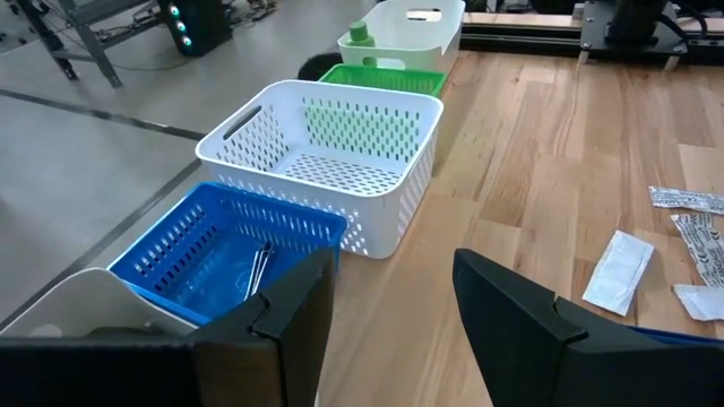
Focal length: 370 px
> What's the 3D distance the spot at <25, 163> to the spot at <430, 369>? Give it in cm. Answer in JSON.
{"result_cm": 287}
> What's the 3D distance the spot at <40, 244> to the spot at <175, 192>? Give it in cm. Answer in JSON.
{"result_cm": 62}
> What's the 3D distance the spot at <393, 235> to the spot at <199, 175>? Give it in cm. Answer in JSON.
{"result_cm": 183}
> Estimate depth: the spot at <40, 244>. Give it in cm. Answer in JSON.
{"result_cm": 166}
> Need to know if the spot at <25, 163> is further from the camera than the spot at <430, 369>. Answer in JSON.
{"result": true}
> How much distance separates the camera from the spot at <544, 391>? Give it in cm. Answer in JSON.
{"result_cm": 6}
